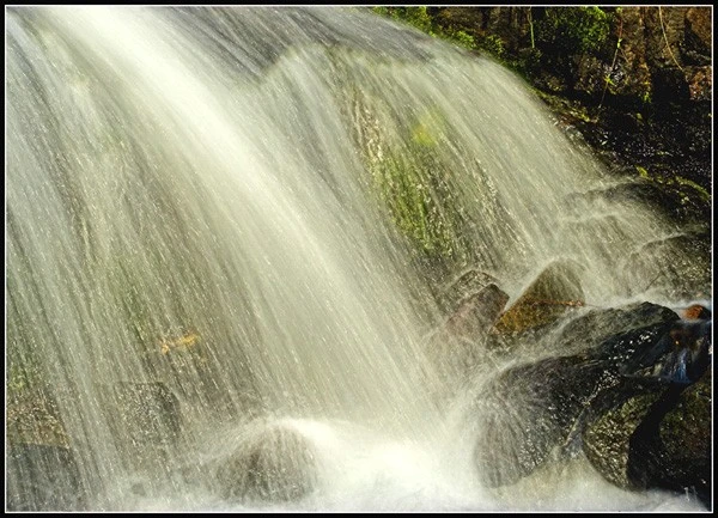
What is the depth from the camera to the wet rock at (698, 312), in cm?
565.2
